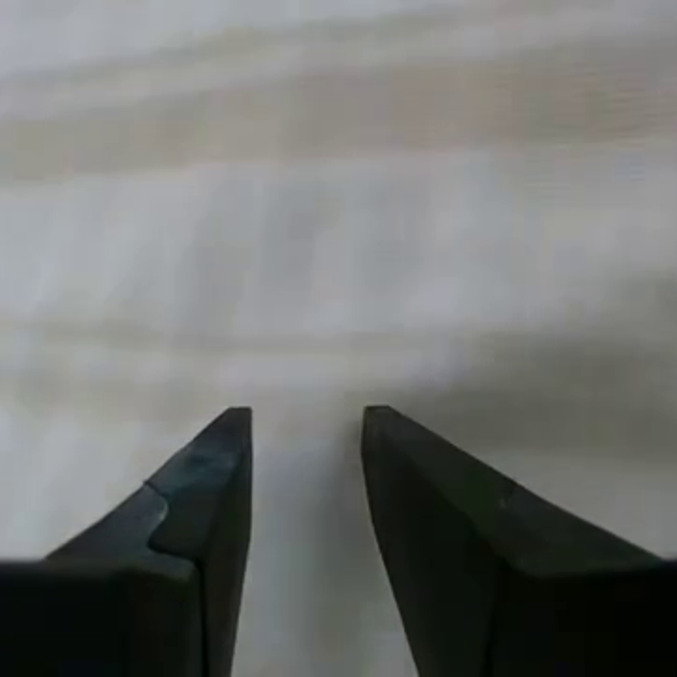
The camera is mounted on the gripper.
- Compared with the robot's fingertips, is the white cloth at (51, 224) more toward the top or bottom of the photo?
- top
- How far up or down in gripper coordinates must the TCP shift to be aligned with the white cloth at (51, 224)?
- up 0.9 inches
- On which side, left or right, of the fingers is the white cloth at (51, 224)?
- left
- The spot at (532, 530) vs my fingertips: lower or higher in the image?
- lower
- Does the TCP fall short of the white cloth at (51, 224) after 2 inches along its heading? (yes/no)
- yes
